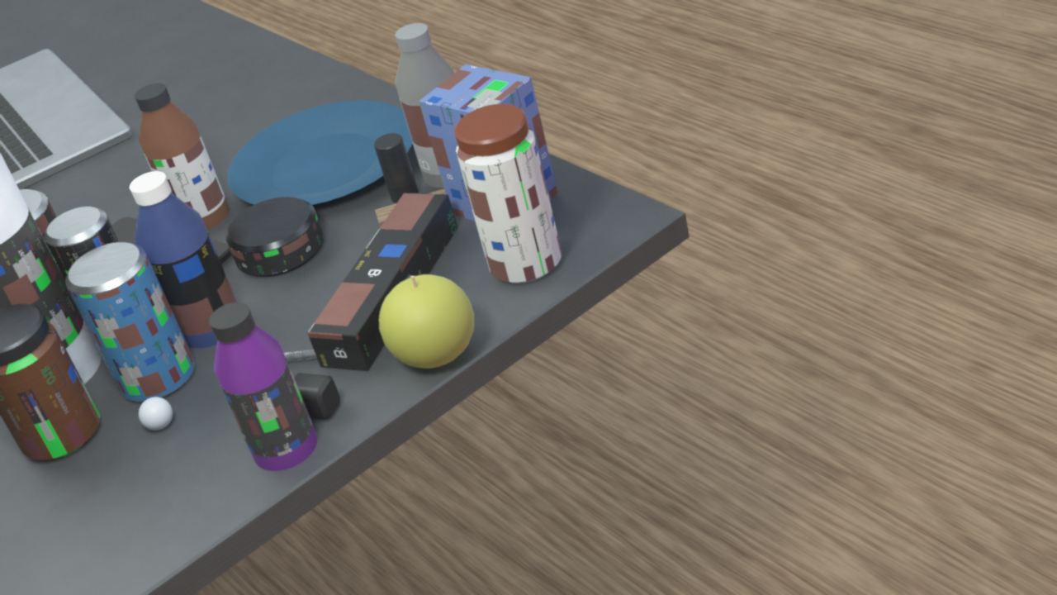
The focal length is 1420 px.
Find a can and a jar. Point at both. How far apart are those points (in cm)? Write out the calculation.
Can: at (130, 321), depth ≈ 112.4 cm
Jar: at (508, 192), depth ≈ 113.8 cm
Offset across the image ≈ 31.6 cm
Depth offset = 113.8 − 112.4 = 1.4 cm
Total distance = √(offset across the image² + depth offset²) = √(31.6² + 1.4²) = 31.6 cm
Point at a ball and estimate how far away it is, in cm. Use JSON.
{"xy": [155, 413], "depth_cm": 112.7}
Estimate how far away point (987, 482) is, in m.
1.791
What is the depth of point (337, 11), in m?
3.333
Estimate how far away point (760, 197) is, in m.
2.382
